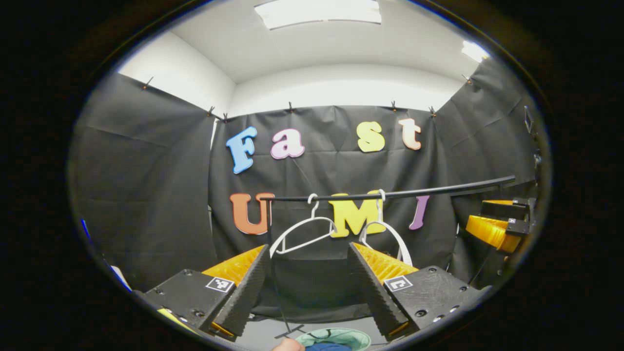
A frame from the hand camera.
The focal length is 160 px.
Camera distance of pixel [216, 175]?
(A) 89.0 centimeters
(B) 164.1 centimeters
(C) 302.3 centimeters
(D) 557.1 centimeters
Answer:
(A) 89.0 centimeters
How far away does pixel [240, 269] sit from the point where this was shot?
(A) 9.6 centimeters
(B) 18.3 centimeters
Answer:
(A) 9.6 centimeters
What's the distance to pixel [216, 260] from the camera position?
(A) 73.5 centimeters
(B) 33.4 centimeters
Answer:
(A) 73.5 centimeters
